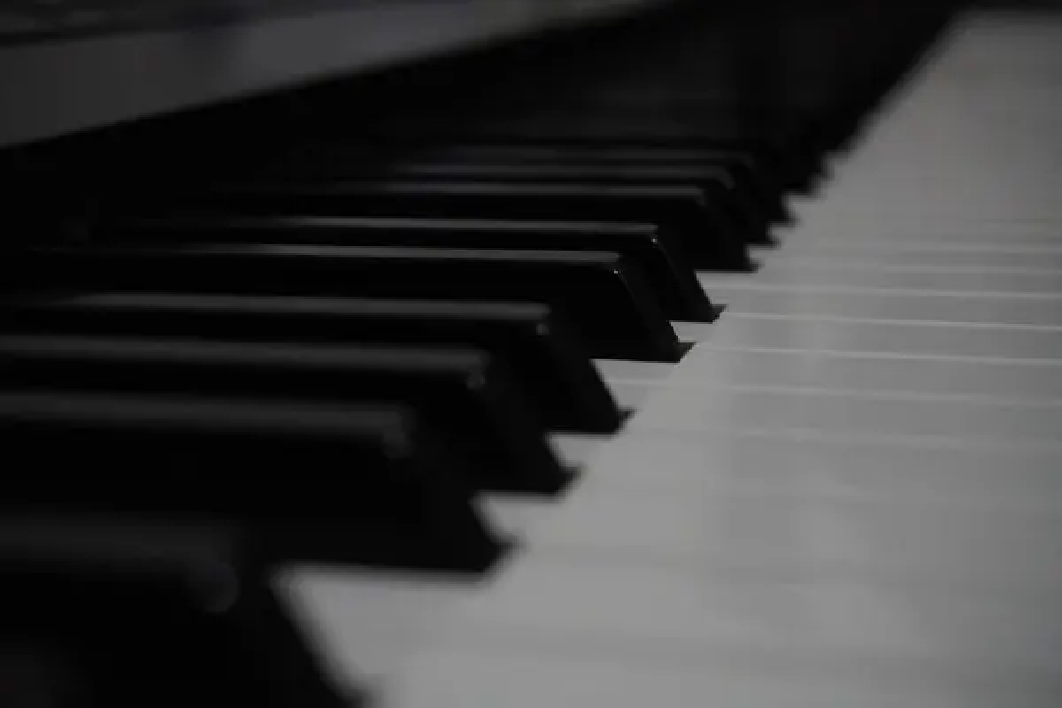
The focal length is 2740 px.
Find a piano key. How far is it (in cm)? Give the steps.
Location: (454, 232)
Endpoints: (108, 227), (687, 264)
Size in the image = √((687 - 108)² + (264 - 227)²) = 580 px
True size ≈ 8.3 cm
Depth = focal length × true size / size in the image = 2740 × 8.3 / 580 = 39.2 cm
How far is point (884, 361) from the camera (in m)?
0.361
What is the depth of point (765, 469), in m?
0.316
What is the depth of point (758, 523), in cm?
29.9
